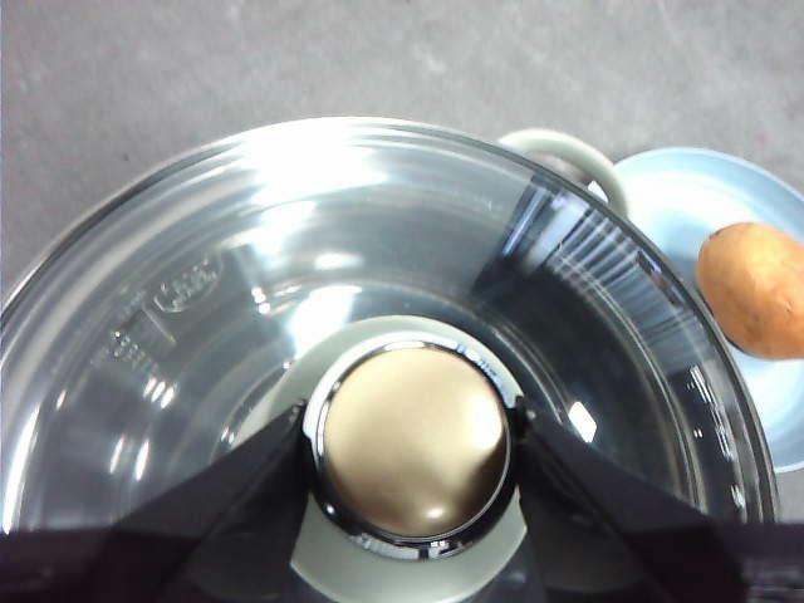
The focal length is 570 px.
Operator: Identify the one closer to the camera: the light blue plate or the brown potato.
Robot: The nearer one is the brown potato.
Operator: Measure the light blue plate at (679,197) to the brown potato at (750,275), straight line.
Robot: Roughly 8.5 centimeters.
